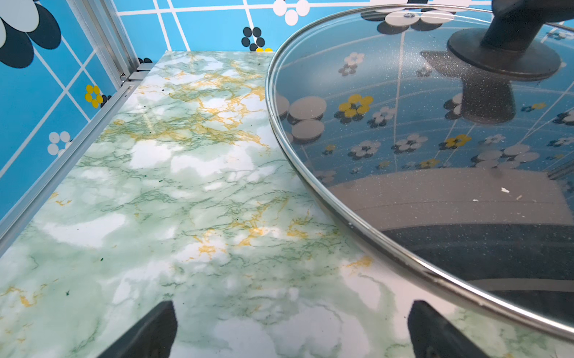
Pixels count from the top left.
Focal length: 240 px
[request] Estimate the camera's range to the point at (374, 234). [millimetres] No need to be exact.
[reply] 101
[request] Given the point at (9, 0) and the point at (21, 268), return the one farther from the camera.
[reply] point at (9, 0)
[request] Between the point at (251, 78) and the point at (375, 298), which is further from where the shot was taken?
[reply] point at (251, 78)
[request] How much distance separates the camera from the point at (221, 263) (millimetres)? No need to be exact.
[reply] 184
[request] For this image, determine the depth of the point at (84, 266). [millimetres] No need to be exact.
[reply] 185
